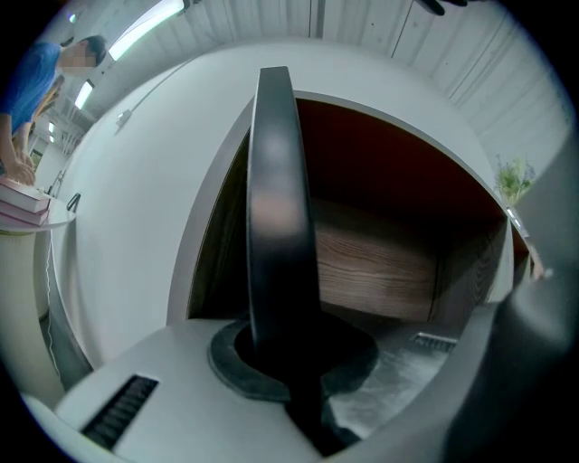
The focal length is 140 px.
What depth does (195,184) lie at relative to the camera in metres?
0.209

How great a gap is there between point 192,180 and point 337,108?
25.5cm

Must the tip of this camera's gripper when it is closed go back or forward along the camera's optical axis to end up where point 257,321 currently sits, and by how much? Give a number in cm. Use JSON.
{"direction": "back", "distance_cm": 6.6}

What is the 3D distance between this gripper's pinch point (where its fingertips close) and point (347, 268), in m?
0.096

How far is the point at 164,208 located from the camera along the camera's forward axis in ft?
0.671

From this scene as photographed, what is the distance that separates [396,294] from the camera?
6.43 inches

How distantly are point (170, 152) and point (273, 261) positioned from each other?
390 millimetres

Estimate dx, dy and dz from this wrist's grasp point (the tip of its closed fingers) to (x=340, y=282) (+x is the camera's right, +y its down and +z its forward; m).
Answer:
(0.061, 0.016, 0.060)

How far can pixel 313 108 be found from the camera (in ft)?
0.224

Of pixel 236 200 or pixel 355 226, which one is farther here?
pixel 355 226

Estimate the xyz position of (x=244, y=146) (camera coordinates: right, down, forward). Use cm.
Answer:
(-2.4, -4.6, 6.6)

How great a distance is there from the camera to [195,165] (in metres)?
0.220

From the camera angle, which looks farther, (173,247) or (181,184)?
(181,184)

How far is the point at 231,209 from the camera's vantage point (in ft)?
0.240

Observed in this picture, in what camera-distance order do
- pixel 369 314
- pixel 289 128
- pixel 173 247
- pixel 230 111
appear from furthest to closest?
pixel 230 111
pixel 173 247
pixel 369 314
pixel 289 128

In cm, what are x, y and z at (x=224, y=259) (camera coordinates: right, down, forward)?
(-4.1, 1.8, 8.1)

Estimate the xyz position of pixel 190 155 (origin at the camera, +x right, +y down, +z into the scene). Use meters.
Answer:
(-0.205, -0.157, 0.228)

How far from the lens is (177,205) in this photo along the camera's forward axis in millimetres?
203

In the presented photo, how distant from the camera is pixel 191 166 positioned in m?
0.220

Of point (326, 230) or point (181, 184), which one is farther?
point (181, 184)

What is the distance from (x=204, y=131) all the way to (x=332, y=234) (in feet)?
1.152

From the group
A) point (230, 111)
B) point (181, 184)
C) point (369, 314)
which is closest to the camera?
point (369, 314)

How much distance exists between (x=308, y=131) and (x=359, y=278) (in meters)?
0.182

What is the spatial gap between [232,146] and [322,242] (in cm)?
15.4

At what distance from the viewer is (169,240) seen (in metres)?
0.190

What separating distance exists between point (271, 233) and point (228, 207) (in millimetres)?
36

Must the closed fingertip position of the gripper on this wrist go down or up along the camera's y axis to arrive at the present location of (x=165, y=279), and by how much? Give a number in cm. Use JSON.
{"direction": "down", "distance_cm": 2.8}
